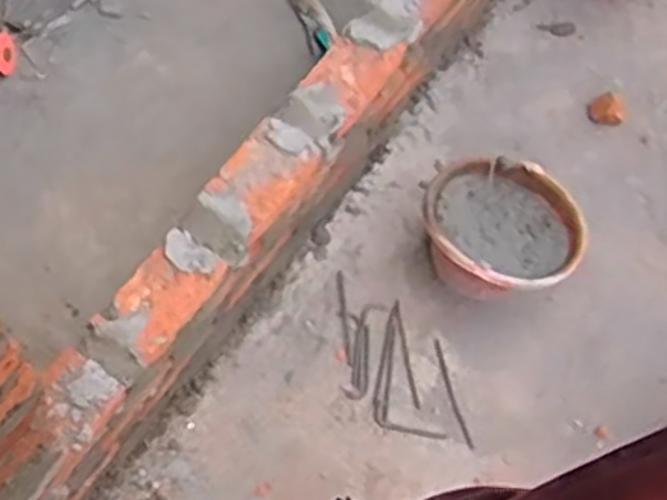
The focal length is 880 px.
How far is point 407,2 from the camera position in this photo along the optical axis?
4.962 ft

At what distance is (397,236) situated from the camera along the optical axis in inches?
64.00

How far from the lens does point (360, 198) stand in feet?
5.478

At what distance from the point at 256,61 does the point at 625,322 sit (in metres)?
0.835

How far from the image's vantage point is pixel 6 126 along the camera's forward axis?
1613 millimetres

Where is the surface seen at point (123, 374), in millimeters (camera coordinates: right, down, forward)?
(-287, 170, 1166)

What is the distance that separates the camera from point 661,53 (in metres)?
1.945

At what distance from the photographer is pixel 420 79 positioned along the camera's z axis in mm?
1797

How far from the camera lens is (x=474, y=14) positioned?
184.3 centimetres

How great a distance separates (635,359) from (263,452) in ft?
2.153

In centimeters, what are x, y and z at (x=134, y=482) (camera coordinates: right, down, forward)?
(-32.0, 37.4, 136.5)

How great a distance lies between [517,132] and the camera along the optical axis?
1816mm

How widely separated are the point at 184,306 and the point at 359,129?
55.4cm

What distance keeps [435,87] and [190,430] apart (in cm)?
82.8

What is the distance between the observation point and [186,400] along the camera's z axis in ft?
4.713

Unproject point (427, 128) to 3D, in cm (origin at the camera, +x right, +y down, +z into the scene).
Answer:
(16.8, -22.9, 176.4)

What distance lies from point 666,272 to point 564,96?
0.396m

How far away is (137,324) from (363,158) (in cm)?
61.1
